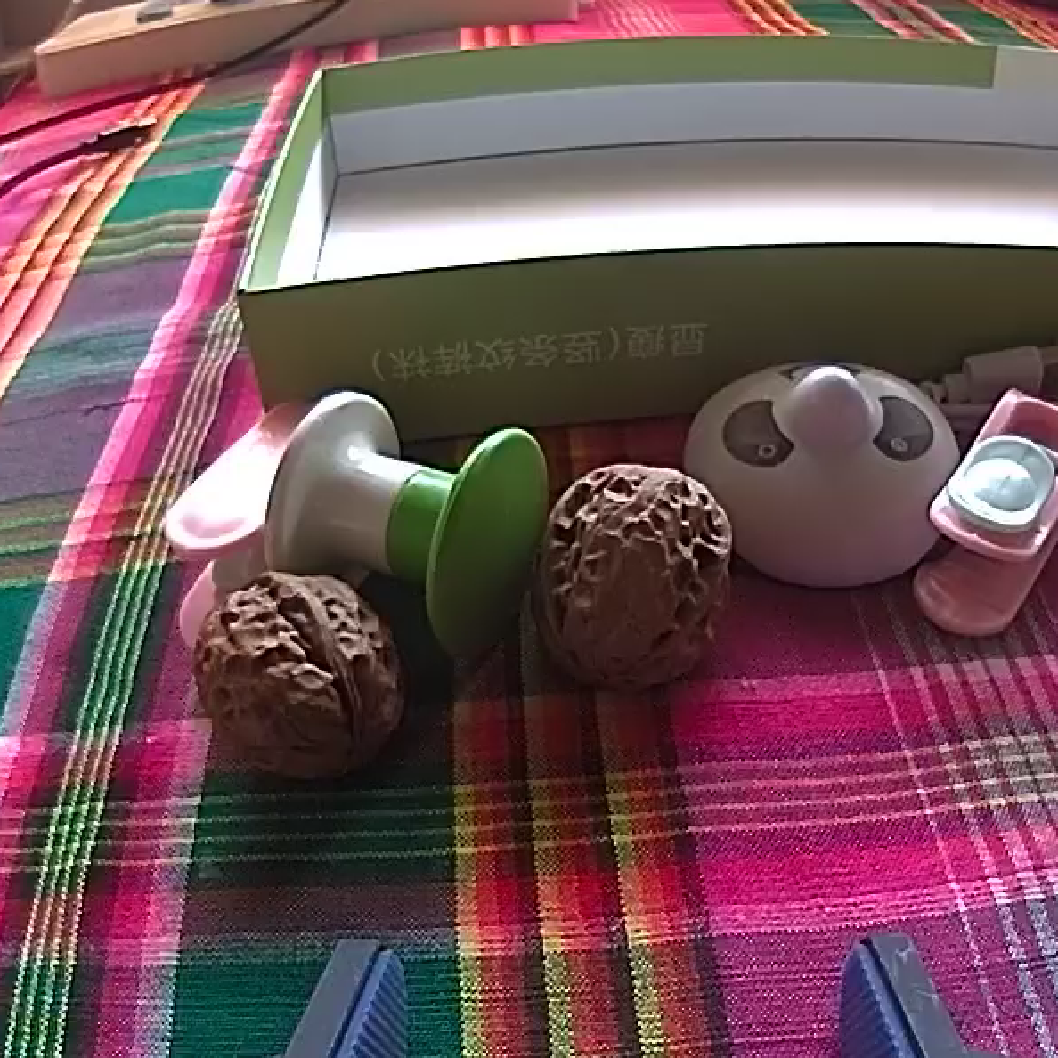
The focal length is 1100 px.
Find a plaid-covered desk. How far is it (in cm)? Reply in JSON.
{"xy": [618, 830], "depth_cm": 14.2}
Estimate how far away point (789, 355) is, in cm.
19.1
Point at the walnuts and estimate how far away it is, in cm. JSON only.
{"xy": [301, 674], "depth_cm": 13.4}
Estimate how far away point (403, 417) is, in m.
0.193
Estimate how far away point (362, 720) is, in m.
0.139
